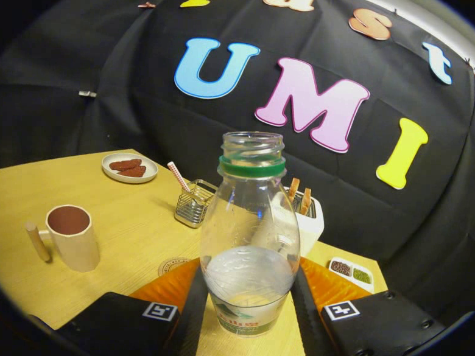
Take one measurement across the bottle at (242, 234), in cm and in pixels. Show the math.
Real span: about 5.2 cm
Edge pixels: (201, 234), (299, 234)
Span in the image = 299 - 201 = 98 px
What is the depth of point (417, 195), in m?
0.605
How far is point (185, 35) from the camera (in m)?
0.654
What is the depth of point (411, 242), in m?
0.639
